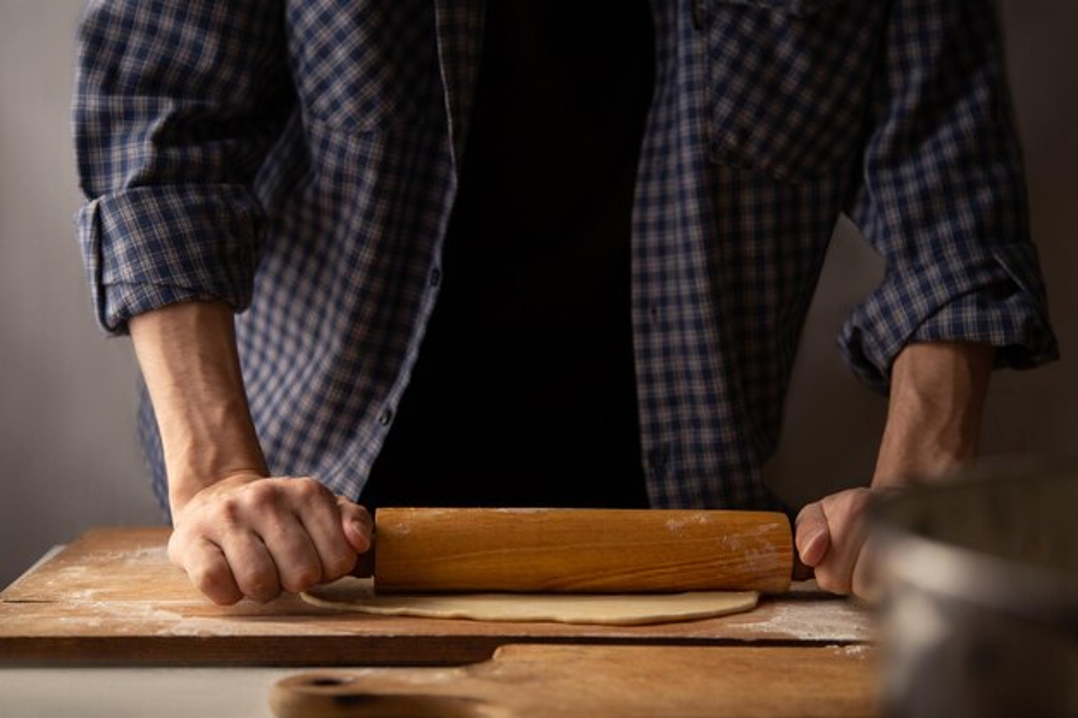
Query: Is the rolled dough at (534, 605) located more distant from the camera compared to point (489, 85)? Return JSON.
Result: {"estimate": false}
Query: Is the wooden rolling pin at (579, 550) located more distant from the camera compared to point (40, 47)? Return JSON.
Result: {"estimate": false}
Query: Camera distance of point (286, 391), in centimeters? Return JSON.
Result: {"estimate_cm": 150.3}
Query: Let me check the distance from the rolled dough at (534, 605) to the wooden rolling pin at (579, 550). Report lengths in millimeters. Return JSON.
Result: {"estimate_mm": 48}
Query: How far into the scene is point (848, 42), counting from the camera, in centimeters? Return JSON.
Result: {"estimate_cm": 150.4}
